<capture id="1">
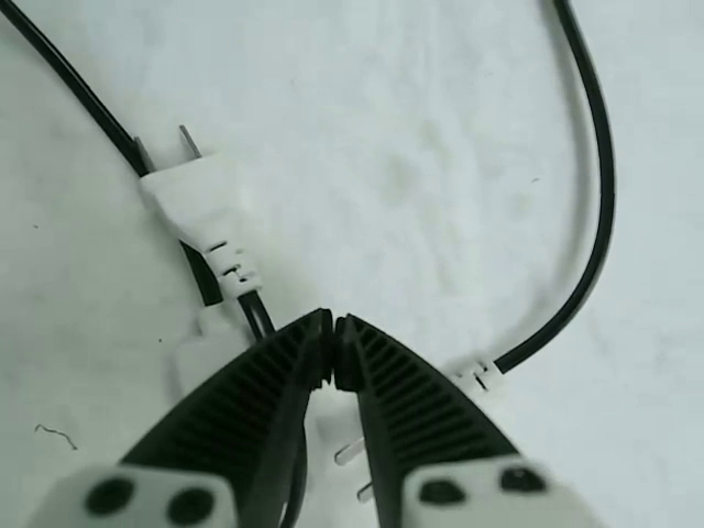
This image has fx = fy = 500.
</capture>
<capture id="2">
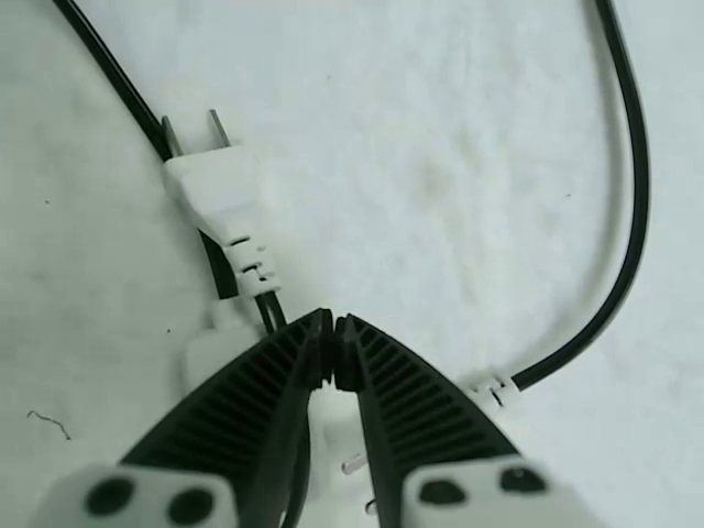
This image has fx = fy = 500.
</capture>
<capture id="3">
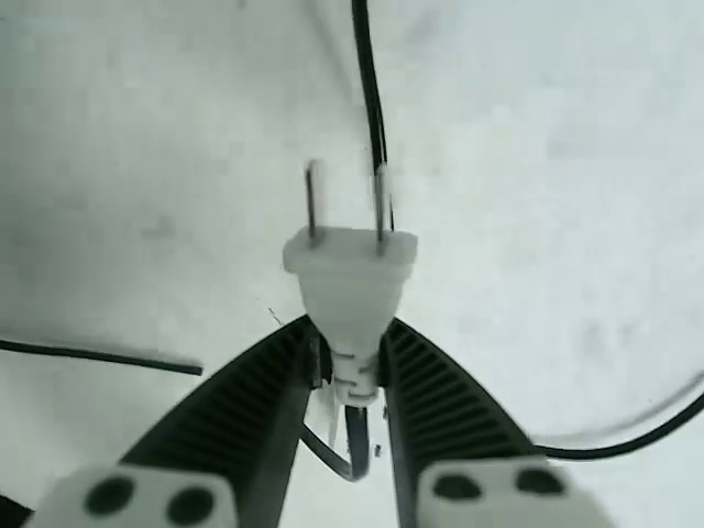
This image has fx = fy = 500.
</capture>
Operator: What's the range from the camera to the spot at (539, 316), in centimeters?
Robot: Estimated at 20.2 cm.
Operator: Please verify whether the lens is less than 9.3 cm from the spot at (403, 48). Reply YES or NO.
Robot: NO
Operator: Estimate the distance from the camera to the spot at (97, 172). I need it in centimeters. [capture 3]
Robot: Around 18.1 cm.
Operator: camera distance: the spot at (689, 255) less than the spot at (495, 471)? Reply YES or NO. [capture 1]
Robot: NO
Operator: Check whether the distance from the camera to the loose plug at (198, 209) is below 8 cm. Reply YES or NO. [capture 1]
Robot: NO
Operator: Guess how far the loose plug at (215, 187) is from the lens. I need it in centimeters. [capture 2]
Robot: About 13.6 cm.
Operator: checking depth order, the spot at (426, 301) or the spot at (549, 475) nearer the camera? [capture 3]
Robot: The spot at (549, 475) is closest.
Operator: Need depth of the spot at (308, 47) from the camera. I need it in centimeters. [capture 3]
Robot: Roughly 15.7 cm from the viewpoint.
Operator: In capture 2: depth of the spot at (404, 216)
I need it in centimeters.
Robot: About 15.2 cm.
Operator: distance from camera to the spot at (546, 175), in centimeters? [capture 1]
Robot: It's about 15.5 cm away.
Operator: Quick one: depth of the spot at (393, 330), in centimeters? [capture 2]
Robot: I'd say 15.4 cm.
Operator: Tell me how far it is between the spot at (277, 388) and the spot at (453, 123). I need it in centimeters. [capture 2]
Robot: 9.6 cm or so.
